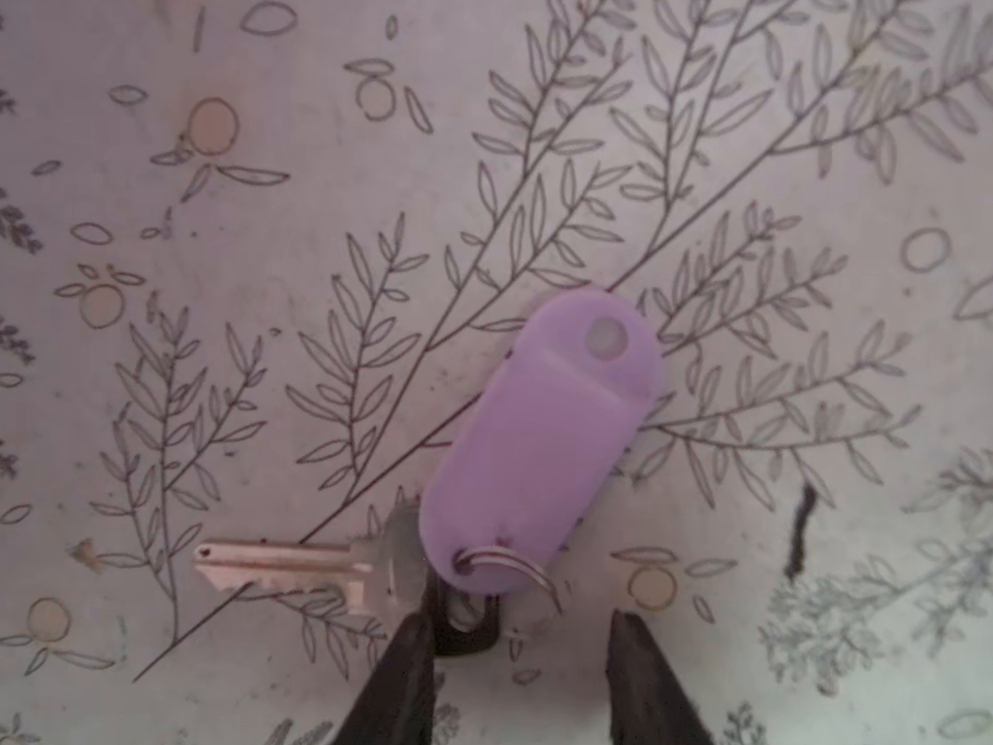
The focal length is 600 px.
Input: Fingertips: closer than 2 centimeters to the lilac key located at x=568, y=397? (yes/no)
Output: No
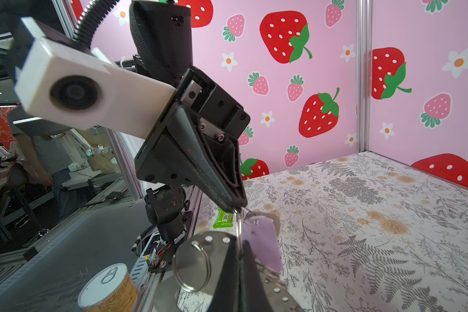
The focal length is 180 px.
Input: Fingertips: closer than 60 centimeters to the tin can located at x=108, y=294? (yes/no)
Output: Yes
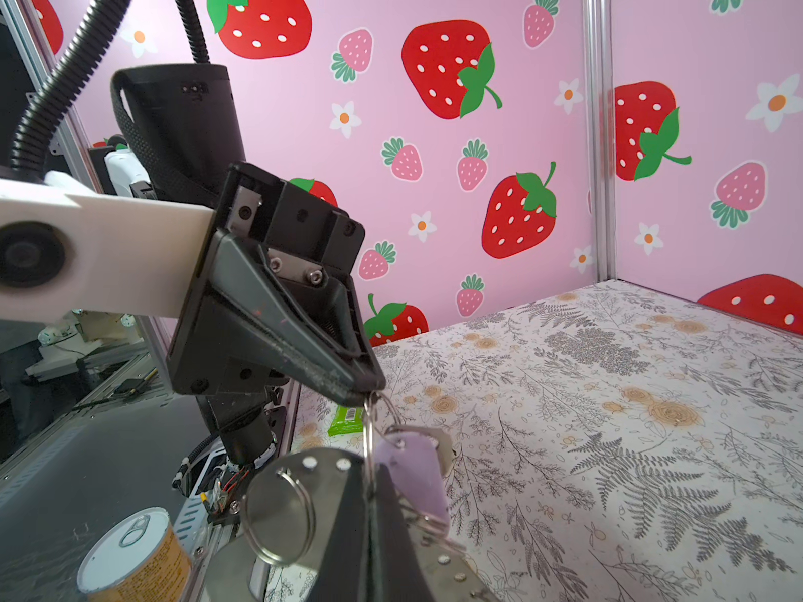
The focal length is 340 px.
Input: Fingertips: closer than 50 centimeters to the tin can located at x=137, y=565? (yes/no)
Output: Yes
